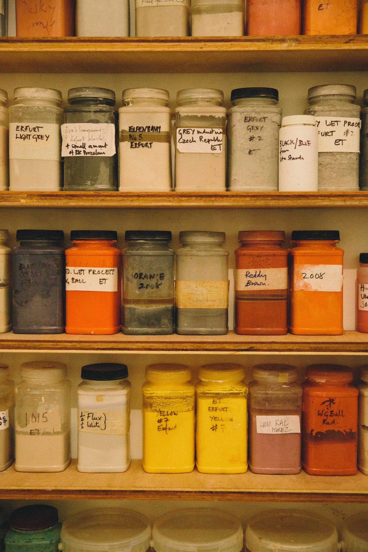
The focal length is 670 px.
Operator: The spot at (104, 336) is how far from the camera? Measure in millimeters. A rough figure will do. Format: JSON
Robot: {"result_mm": 954}
Operator: I'd like the distance from the camera to the bright orange jar located at (329, 421). Measure in millimeters. A rough figure will do. Format: JSON
Robot: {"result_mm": 956}
Operator: How much distance separates the camera from the jar label located at (88, 139)? Measure in millimeters. A rough figure will do. Format: JSON
Robot: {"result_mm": 937}
